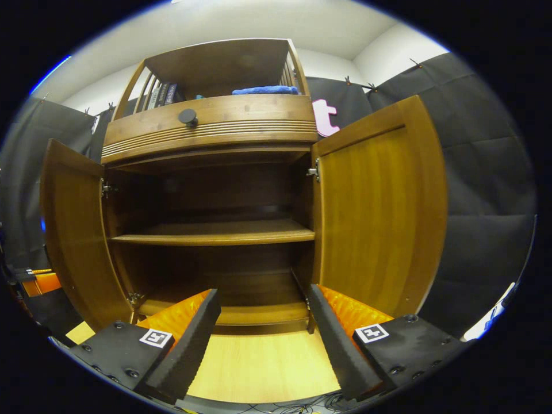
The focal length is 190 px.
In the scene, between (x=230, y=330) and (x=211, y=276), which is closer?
(x=230, y=330)

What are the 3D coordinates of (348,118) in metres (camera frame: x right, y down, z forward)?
(0.470, -0.632, 0.982)

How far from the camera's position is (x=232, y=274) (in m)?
0.81

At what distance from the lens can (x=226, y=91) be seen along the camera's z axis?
0.69 metres

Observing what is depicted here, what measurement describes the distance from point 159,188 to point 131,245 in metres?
0.35

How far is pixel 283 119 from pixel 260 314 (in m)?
0.63

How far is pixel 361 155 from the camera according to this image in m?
0.24

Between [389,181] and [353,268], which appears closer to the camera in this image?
[389,181]

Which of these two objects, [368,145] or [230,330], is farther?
[230,330]

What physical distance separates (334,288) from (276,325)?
1.148ft

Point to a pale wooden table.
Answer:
[264,363]

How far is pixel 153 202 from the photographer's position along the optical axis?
64.6 cm

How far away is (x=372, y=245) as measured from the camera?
0.23m

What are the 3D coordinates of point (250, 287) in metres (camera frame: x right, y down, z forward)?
(-0.098, 0.372, 0.676)

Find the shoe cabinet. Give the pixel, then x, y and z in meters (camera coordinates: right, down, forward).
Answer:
(213, 190), at (-0.275, -0.086, 0.770)

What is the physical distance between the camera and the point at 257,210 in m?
0.80

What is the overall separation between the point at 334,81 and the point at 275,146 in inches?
44.31

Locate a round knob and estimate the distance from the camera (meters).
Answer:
(188, 117), 0.313 meters

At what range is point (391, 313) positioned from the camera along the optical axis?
6.71 inches

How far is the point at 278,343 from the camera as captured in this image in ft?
1.38
